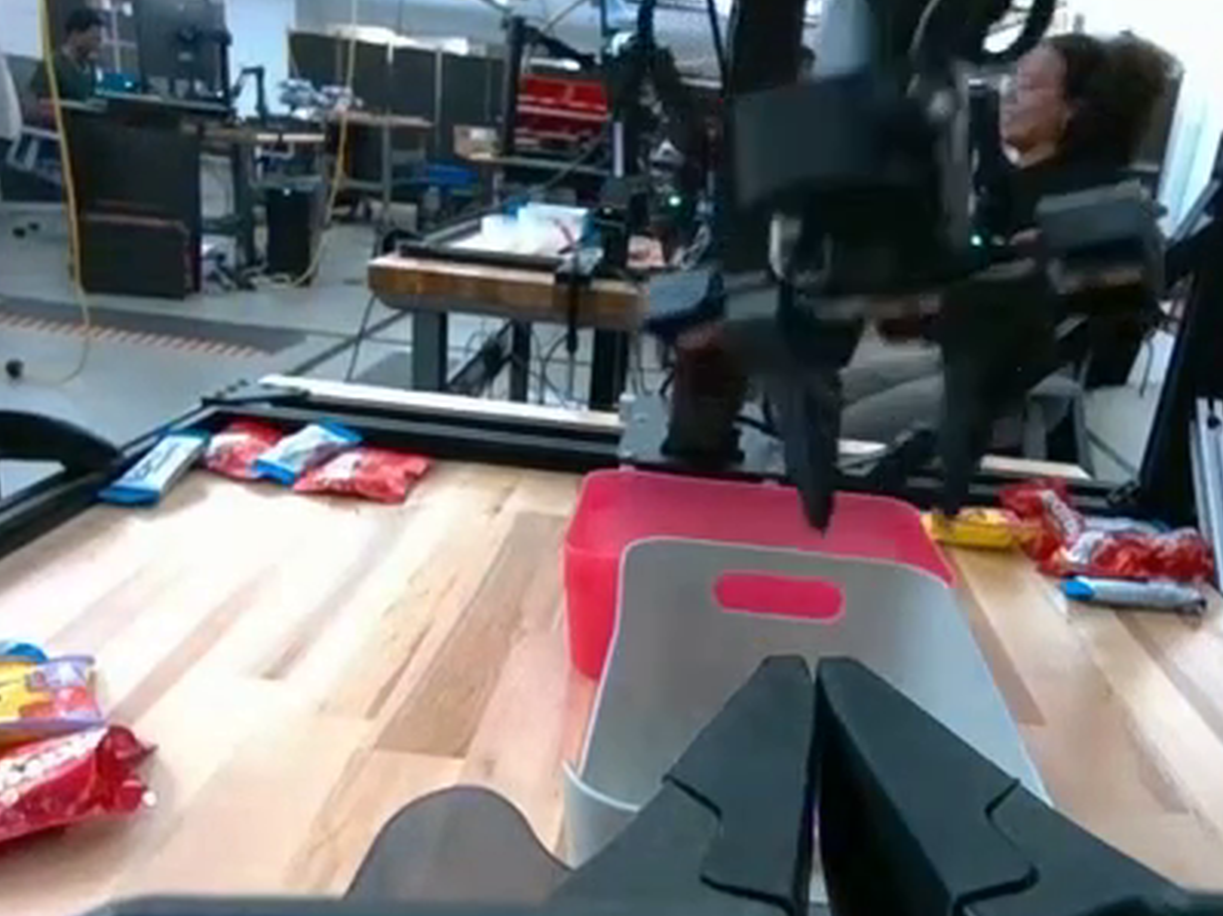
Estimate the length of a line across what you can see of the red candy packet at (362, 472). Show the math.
Real size ≈ 6.9 cm
Edge pixels: (316, 467), (416, 479)
Apparent size = √((416 − 316)² + (479 − 467)²) = 101 px
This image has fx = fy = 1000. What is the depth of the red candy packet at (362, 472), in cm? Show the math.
Distance = focal length × real size ÷ apparent size = 1000 × 6.9 ÷ 101 = 68.3 cm
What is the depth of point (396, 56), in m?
4.84
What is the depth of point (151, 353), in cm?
405.5
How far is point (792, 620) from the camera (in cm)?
44.9
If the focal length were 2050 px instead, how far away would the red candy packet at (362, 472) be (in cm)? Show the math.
Distance = focal length × real size ÷ apparent size = 2050 × 6.9 ÷ 101 = 140.0 cm
